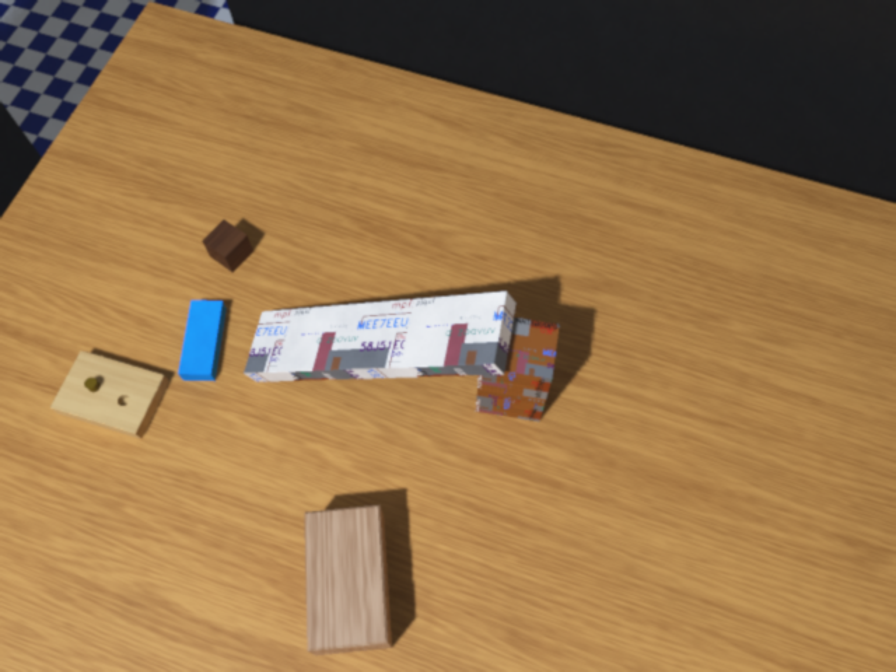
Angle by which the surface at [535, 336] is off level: 0 deg
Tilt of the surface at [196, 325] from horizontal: 0 deg
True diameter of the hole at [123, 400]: 0.9 centimetres
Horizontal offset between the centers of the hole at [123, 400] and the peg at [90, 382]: 2.6 centimetres
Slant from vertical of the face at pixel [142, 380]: 90 deg
